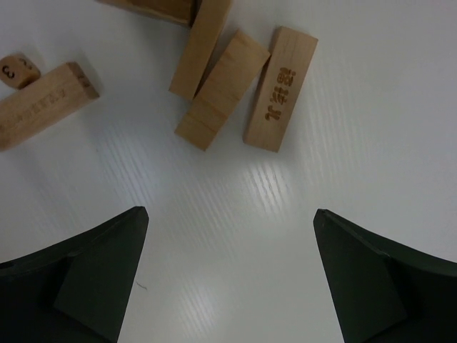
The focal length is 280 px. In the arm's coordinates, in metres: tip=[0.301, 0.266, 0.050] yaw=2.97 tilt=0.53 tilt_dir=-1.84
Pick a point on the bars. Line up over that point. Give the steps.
Bars: at (280, 88)
Going straight down, the gripper lands at: (224, 175)
Gap right in the image: about 0.036 m
Gap up in the image: about 0.063 m
Image right, in the arm's axes = (cos(yaw), sin(yaw)) = (cos(2.97), sin(2.97)) = (-0.985, 0.171)
Image up, in the arm's axes = (-sin(yaw), cos(yaw)) = (-0.171, -0.985)
Move = gap right * image right + gap up * image up = 0.036 * (-0.985, 0.171) + 0.063 * (-0.171, -0.985) = (-0.046, -0.056) m
New position = tip + move = (0.301, 0.266) + (-0.046, -0.056) = (0.255, 0.210) m
Distance to move = sqrt((-0.046)^2 + (-0.056)^2) = 0.072 m
Lined up before the move (within 0.02 m)? 0.072 >= 0.02, so no
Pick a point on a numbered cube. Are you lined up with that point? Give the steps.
Numbered cube: at (19, 69)
Going straight down, the gripper lands at: (224, 175)
Gap right in the image: about -0.122 m
Gap up in the image: about 0.075 m
Image right, in the arm's axes = (cos(yaw), sin(yaw)) = (cos(2.97), sin(2.97)) = (-0.985, 0.171)
Image up, in the arm's axes = (-sin(yaw), cos(yaw)) = (-0.171, -0.985)
Move = gap right * image right + gap up * image up = -0.122 * (-0.985, 0.171) + 0.075 * (-0.171, -0.985) = (0.107, -0.095) m
New position = tip + move = (0.301, 0.266) + (0.107, -0.095) = (0.408, 0.171) m
Distance to move = sqrt(0.107^2 + (-0.095)^2) = 0.143 m
Lined up (within 0.02 m)? 0.143 >= 0.02, so no
